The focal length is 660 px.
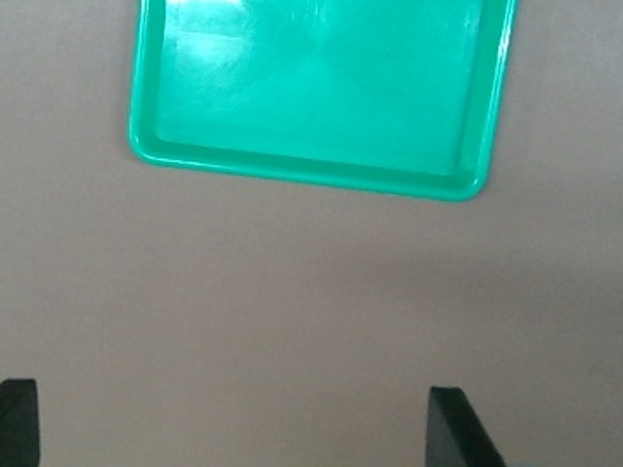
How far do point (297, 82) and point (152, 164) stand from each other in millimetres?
161

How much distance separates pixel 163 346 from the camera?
679 mm

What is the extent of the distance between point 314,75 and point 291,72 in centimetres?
2.3

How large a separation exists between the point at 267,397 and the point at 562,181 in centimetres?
36.7

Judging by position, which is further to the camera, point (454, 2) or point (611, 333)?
point (611, 333)

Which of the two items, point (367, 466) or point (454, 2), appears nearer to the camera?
point (454, 2)

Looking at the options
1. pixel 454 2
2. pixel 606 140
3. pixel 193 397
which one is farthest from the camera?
pixel 193 397

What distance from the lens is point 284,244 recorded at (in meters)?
0.658

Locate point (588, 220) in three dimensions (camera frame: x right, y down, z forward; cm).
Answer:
(27.1, -1.4, 66.5)

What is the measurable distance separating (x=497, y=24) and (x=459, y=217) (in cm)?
18.6

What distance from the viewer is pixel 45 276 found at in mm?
656

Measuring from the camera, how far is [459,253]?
667 millimetres

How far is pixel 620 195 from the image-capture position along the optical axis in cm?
66.1

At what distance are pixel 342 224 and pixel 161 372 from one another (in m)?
0.241

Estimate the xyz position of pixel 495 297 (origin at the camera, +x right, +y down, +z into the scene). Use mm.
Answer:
(184, 63, 681)

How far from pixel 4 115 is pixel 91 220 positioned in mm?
132

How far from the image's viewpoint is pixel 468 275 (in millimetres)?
674

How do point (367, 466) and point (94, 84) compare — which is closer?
point (94, 84)

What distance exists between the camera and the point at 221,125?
62.7 centimetres

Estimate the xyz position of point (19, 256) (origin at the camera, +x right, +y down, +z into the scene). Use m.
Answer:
(-0.292, 0.023, 0.650)

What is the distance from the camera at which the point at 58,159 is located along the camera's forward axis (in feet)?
2.058

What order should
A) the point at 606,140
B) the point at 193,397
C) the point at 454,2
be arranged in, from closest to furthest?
the point at 454,2
the point at 606,140
the point at 193,397

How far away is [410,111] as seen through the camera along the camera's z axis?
630 mm
